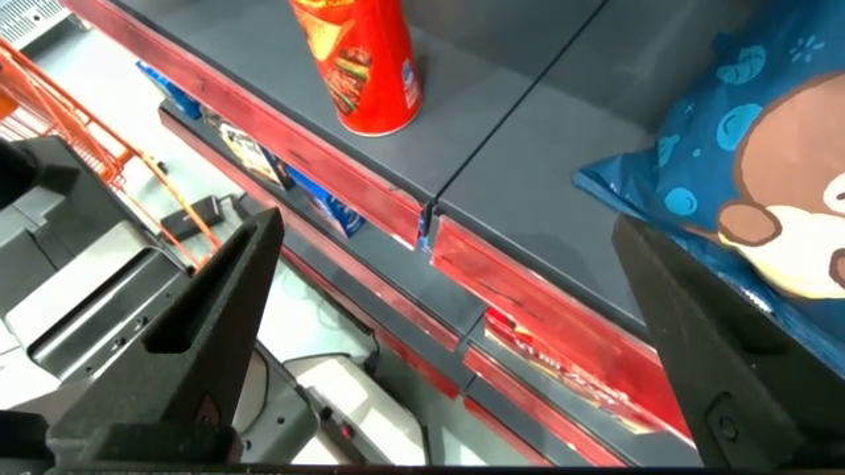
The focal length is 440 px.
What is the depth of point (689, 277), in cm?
9.3
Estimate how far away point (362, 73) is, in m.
0.274
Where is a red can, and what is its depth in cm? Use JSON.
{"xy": [357, 28], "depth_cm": 24.7}
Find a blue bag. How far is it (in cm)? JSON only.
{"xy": [734, 184], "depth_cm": 19.6}
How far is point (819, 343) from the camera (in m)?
0.213
